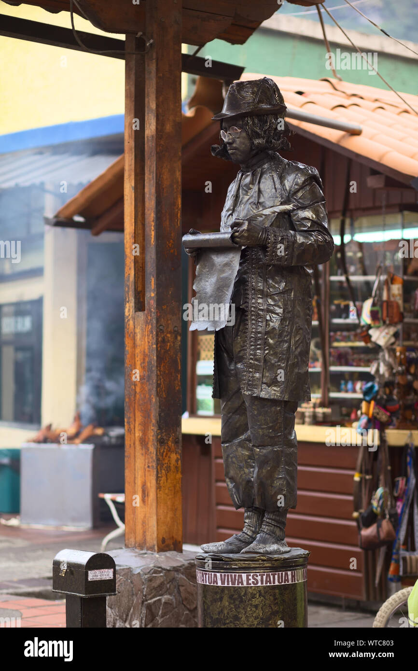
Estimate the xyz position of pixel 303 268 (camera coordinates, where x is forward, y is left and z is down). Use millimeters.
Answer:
(4418, -437, -308)

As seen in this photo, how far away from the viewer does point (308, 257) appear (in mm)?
4273

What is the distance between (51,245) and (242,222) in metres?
9.06

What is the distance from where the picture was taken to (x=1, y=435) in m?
13.8

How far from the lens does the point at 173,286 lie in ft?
17.7

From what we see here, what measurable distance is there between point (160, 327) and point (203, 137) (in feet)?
11.3

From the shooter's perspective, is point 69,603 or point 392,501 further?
point 392,501

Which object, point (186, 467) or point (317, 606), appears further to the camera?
point (186, 467)

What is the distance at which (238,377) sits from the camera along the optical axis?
175 inches

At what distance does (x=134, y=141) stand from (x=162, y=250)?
2.48 feet

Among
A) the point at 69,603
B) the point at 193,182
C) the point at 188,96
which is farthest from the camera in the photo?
the point at 188,96

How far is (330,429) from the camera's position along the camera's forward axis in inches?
304

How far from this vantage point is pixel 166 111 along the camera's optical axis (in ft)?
17.9

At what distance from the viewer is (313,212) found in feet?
14.3

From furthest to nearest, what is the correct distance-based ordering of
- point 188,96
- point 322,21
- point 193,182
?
point 188,96
point 193,182
point 322,21

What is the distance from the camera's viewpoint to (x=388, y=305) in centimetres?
750

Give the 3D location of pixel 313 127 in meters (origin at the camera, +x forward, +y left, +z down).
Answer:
(7.54, -0.82, -1.64)

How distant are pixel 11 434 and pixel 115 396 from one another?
184 centimetres

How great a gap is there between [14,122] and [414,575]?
8.93 meters

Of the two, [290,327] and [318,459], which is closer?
[290,327]

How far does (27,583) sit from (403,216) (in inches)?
172

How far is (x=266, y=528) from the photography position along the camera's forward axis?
14.4 feet

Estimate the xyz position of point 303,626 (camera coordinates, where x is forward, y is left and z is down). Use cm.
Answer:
(436, -43, 132)
